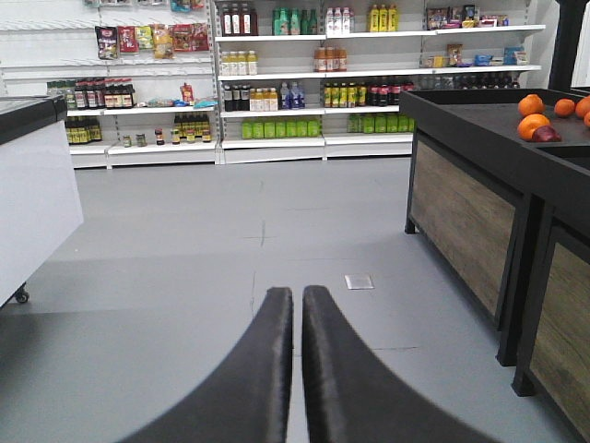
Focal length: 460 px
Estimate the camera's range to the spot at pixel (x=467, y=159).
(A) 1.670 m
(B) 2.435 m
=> (A) 1.670 m
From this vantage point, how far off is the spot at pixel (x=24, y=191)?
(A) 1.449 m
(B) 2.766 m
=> (A) 1.449 m
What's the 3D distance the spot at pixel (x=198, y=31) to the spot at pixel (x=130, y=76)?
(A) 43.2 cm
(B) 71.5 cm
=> (B) 71.5 cm
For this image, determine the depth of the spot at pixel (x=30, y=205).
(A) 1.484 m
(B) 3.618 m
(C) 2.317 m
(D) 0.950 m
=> (A) 1.484 m
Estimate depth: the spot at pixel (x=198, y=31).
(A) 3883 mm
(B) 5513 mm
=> (A) 3883 mm
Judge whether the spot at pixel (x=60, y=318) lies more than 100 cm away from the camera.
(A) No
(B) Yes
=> (B) Yes
